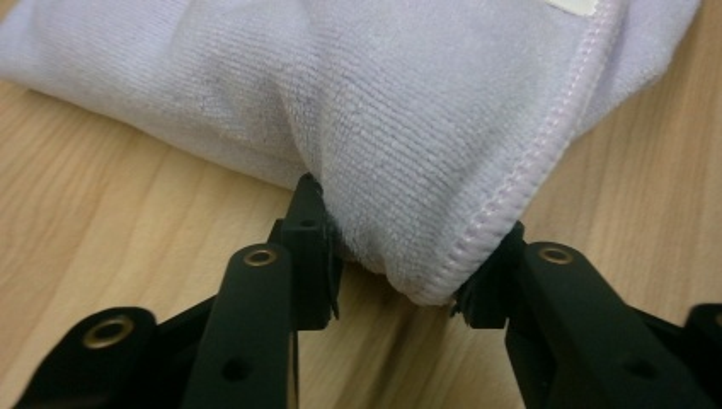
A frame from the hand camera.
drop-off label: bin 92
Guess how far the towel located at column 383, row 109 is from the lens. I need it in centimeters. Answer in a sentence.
The depth of the towel located at column 383, row 109 is 8.2 cm.
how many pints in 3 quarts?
6 pints
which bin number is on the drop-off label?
Bin 92
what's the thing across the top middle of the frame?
It's a pale lavender-grey cloth, looks like a towel.
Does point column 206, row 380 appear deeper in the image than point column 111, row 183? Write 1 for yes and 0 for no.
0
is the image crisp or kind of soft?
It's a bit soft and grainy overall, though the fabric's ribbed texture still shows.
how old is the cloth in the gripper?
Can't tell its age from a photo.
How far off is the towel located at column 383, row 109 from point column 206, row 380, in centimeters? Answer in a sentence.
The estimated distance from the towel located at column 383, row 109 to point column 206, row 380 is 6.1 cm.
